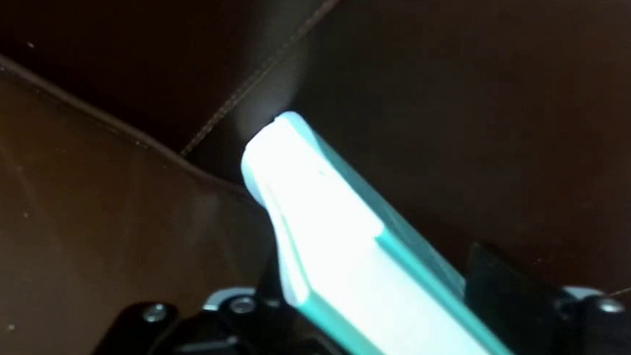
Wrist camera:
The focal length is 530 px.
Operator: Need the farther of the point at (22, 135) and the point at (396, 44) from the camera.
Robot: the point at (396, 44)
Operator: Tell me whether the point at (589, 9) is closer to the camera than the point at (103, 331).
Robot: nope
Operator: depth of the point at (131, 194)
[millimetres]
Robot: 182 mm
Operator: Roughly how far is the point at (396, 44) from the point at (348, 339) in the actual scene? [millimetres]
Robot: 125 mm
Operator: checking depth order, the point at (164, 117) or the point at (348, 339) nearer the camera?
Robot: the point at (348, 339)
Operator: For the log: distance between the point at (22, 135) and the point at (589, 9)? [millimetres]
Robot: 204 mm
